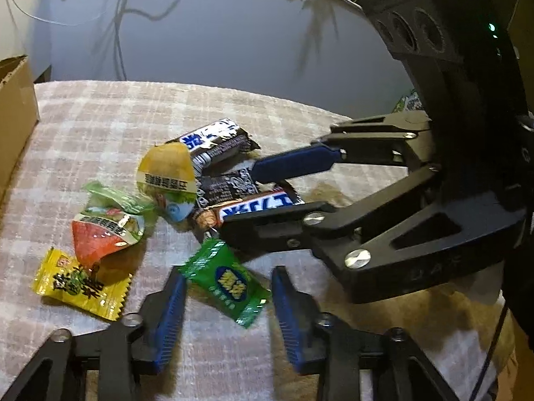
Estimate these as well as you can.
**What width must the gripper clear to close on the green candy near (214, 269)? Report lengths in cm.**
Approximately 2.2 cm.

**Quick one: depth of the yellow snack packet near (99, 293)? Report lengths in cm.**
About 10.5 cm.

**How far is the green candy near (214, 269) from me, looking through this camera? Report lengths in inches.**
About 4.4 in from the camera.

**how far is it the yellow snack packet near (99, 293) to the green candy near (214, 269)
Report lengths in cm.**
Estimated: 5.8 cm.

